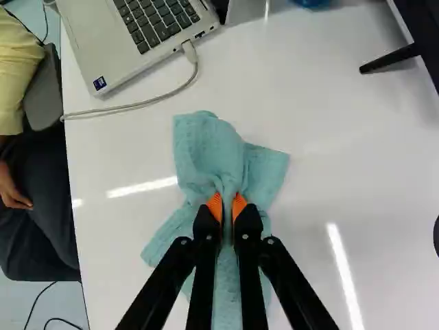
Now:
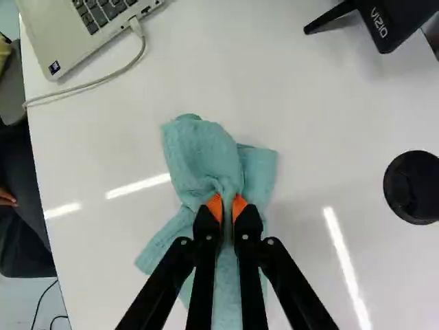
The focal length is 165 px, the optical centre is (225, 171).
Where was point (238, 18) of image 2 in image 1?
[293, 51]
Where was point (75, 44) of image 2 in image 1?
[123, 61]
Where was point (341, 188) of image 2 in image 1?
[396, 236]
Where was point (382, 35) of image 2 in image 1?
out of view
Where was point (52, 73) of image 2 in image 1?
[97, 88]
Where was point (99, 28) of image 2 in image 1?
[150, 48]
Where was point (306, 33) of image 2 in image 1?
[361, 72]
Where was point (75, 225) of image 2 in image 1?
[109, 251]
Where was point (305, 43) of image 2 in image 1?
[362, 83]
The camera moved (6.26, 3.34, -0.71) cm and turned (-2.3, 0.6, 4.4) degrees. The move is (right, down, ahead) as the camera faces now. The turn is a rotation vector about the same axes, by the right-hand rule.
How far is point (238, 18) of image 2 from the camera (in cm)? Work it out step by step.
Same point in image 1: (293, 51)
Lens distortion: small
Without the rotation = (293, 51) rotated by (2.3, -0.6, -4.4) degrees = (283, 36)
Parallax in x = 283 − 238 = 45 px
Pixels from centre = 283 − 225 = 58 px
Depth = (focal length × move right − pixels from centre × move ahead) ÷ parallax = (165 × 6.26 − 58 × (-0.71)) ÷ 45 = (1032.9 − (-41.18)) ÷ 45 = 1074.08 ÷ 45 = 23.9 cm
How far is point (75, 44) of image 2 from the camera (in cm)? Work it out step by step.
Same point in image 1: (123, 61)
Lens distortion: too large to triangulate
Estimated depth ≈ 23.9 cm
